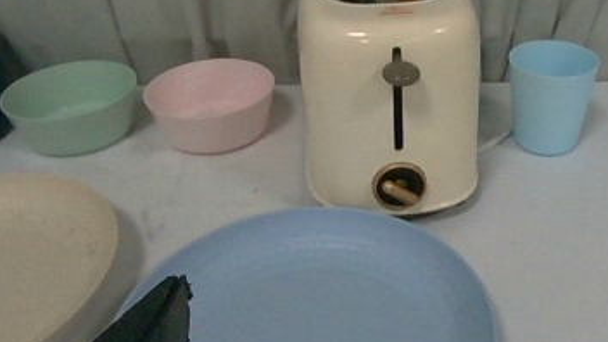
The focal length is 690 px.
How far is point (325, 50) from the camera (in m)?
0.466
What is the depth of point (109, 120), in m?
0.628
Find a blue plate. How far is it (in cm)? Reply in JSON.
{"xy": [344, 341], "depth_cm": 42.7}
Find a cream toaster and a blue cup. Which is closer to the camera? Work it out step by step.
Cream toaster: pixel (391, 66), depth ≈ 45.4 cm
Blue cup: pixel (560, 107), depth ≈ 58.8 cm
Comparison: 45.4 < 58.8
Answer: cream toaster
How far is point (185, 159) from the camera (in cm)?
61.7
